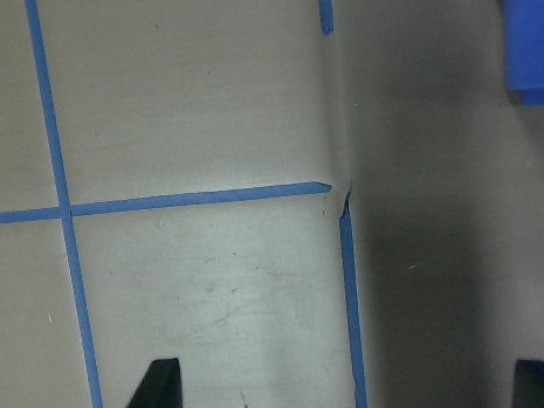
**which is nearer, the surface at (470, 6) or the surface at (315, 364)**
The surface at (470, 6)

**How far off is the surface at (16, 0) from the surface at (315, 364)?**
39.7 cm

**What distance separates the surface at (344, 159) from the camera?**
44.0 cm

